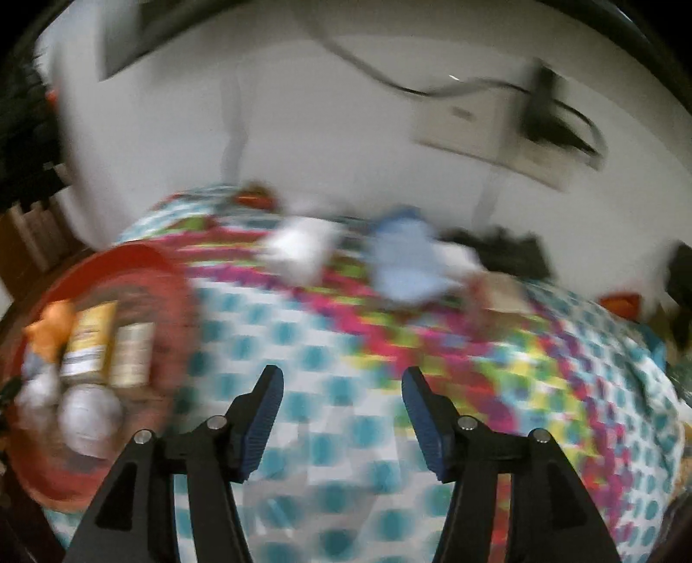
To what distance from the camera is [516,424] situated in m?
0.16

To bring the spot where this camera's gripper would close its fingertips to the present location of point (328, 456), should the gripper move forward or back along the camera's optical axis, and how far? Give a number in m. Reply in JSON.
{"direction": "forward", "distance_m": 0.023}

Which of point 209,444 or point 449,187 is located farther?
point 449,187

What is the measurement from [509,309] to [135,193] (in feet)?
2.89

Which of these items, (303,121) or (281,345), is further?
(303,121)

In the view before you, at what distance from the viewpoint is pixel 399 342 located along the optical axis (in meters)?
0.21

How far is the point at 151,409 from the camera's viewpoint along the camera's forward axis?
16.3 centimetres

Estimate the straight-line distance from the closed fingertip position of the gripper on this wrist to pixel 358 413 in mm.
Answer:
63

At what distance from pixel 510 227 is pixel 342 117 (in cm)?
23.3

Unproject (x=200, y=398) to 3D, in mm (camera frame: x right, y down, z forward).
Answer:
(-110, 77, 176)

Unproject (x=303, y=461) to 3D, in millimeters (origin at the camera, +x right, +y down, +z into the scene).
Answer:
(-25, 106, 149)

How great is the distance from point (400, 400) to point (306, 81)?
344mm

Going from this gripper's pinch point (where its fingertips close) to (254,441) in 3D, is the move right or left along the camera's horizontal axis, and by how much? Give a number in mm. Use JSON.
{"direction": "left", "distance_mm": 29}

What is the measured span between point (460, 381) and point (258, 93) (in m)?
0.40

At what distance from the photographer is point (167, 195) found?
49.6cm

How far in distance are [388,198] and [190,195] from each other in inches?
12.44

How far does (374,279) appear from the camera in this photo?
10.42 inches

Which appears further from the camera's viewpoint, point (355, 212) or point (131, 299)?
point (355, 212)

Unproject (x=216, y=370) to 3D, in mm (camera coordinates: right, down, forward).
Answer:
(-101, 58, 194)

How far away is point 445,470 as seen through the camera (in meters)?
0.06

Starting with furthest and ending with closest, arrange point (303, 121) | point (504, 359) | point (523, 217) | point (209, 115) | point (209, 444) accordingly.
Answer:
1. point (209, 115)
2. point (303, 121)
3. point (523, 217)
4. point (504, 359)
5. point (209, 444)

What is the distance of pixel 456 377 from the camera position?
0.622 feet

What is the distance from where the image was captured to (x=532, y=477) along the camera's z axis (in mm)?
45

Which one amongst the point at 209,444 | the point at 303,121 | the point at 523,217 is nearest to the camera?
the point at 209,444

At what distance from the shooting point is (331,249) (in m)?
0.26

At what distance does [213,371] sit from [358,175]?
26.8 centimetres

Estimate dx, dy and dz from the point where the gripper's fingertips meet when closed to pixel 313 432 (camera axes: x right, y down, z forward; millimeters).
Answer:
(-20, 54, 35)
